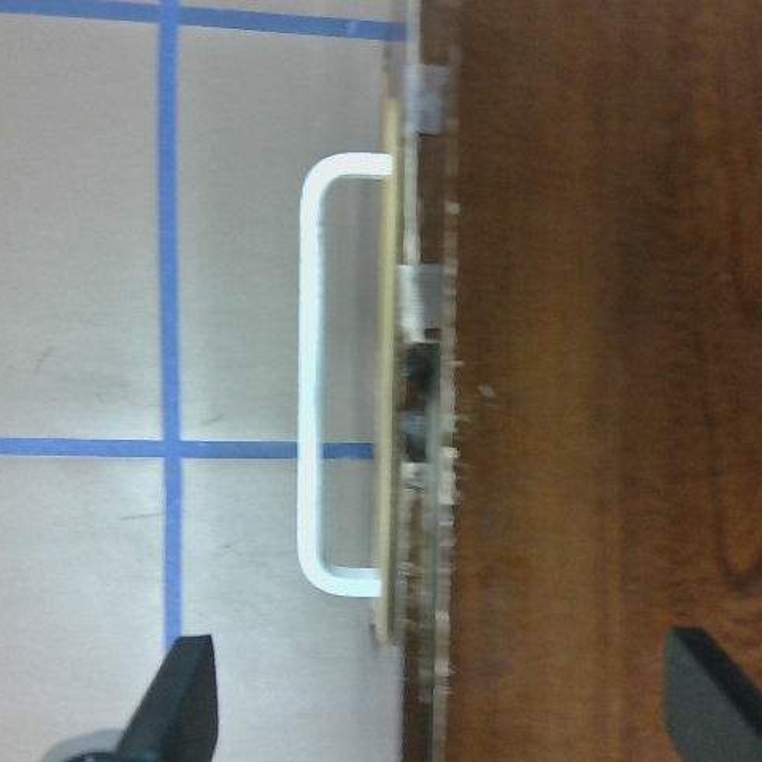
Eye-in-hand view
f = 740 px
(1) Does the end effector need a leftward or rightward shift to align with the curved cream handle?
Solution: For alignment with the curved cream handle, the direction of travel is left.
(2) gripper pushed 0.054 meters where it points... still short of the curved cream handle? Answer yes or no.
Solution: Yes
